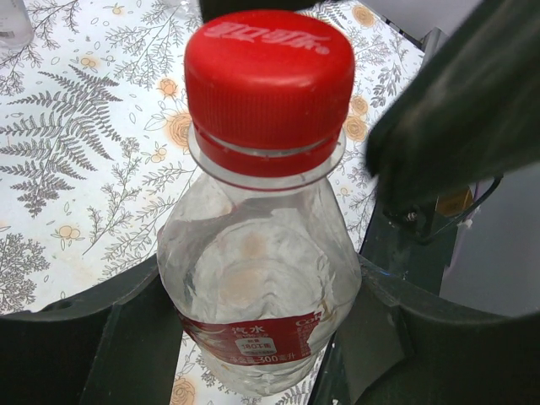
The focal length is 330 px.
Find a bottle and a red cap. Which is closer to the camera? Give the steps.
Bottle: at (257, 261), depth ~ 8.1 cm
Red cap: at (271, 72), depth ~ 4.9 cm
Compare the depths: 4.9 < 8.1
Closer to the camera: red cap
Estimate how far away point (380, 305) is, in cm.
8.0
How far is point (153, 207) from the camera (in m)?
0.315
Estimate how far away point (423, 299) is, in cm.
8.0
